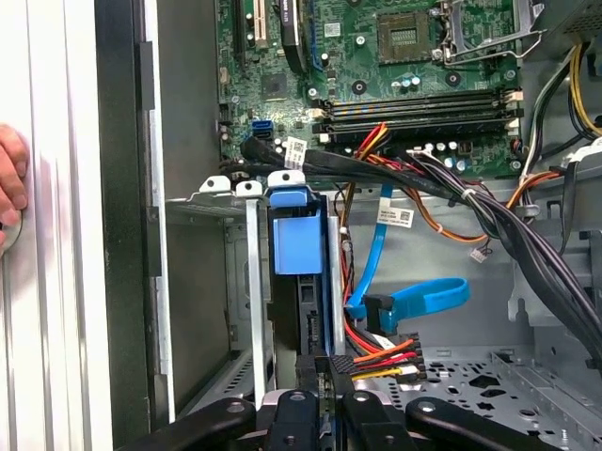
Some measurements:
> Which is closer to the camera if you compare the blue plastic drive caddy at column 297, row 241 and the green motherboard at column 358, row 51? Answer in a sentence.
It's the blue plastic drive caddy.
